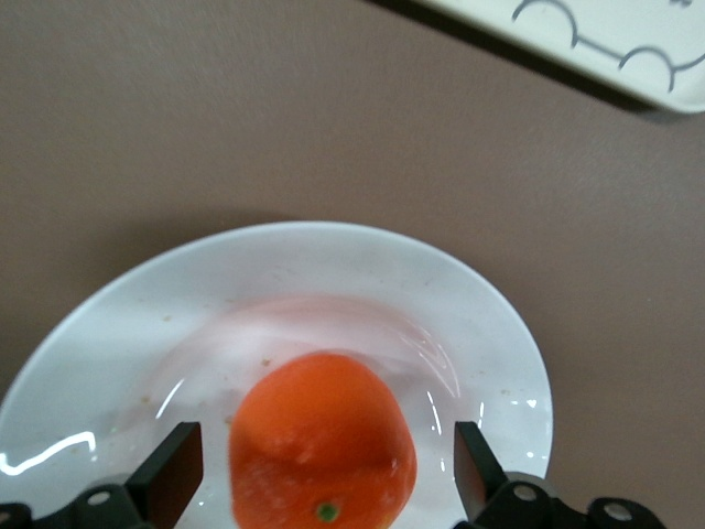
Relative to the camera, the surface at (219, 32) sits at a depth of 15.7 cm.
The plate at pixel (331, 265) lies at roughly 16.4 cm from the camera.
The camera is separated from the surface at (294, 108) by 17.0 cm.
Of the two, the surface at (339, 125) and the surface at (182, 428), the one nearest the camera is the surface at (182, 428).
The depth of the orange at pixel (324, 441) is 14.6 cm.
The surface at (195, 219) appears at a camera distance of 17.4 cm.
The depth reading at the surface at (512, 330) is 18.3 cm.
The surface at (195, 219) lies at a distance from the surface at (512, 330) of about 14.1 cm.
